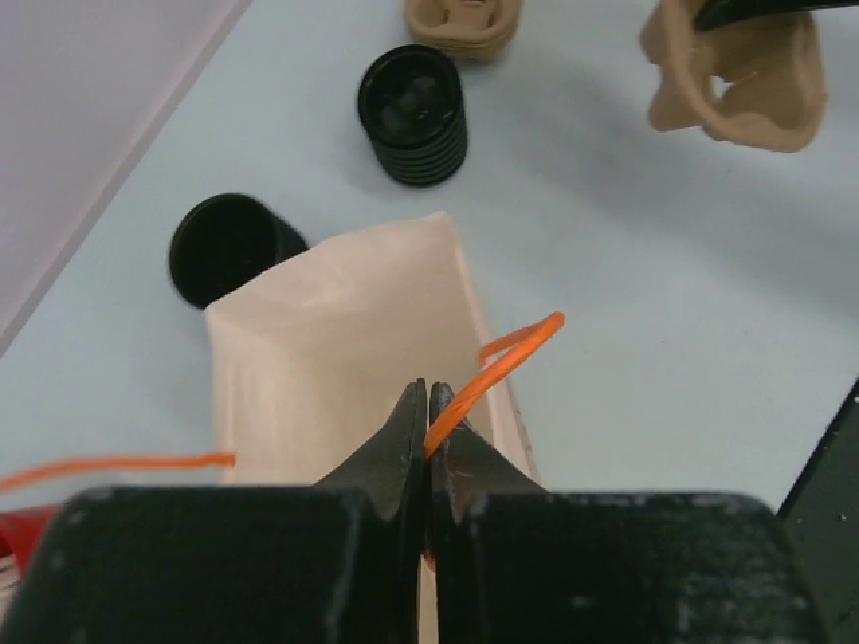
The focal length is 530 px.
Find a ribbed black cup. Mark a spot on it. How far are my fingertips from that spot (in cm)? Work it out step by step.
Where the fingertips would meet: at (427, 388), depth ≈ 14.9 cm
Ribbed black cup: at (410, 93), depth ≈ 44.9 cm
Forward = object depth - fingertip depth = 44.9 - 14.9 = 30.0 cm
Right of the fingertips ≈ -1.9 cm
Down from the fingertips ≈ -21.8 cm
Distance = sqrt(forward^2 + right^2 + down^2) = sqrt(30.0^2 + (-1.9)^2 + (-21.8)^2) = 37.1 cm
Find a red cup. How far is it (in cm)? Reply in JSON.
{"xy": [22, 526], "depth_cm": 36.5}
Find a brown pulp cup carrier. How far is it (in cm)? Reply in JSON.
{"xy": [771, 108], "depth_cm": 28.7}
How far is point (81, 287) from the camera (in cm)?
56.3
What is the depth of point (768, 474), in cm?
40.7
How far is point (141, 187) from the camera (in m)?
0.57
